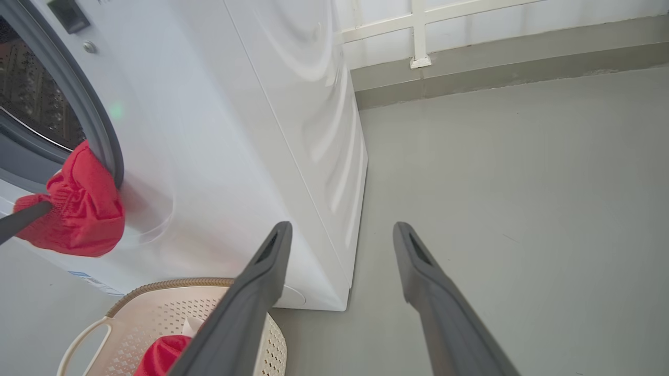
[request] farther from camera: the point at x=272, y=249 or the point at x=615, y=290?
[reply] the point at x=615, y=290
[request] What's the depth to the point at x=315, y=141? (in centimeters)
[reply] ~32.9 cm
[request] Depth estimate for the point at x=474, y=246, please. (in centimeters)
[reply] ~44.9 cm
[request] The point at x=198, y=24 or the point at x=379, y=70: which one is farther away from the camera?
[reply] the point at x=379, y=70
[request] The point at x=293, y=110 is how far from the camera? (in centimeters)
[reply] ~27.2 cm
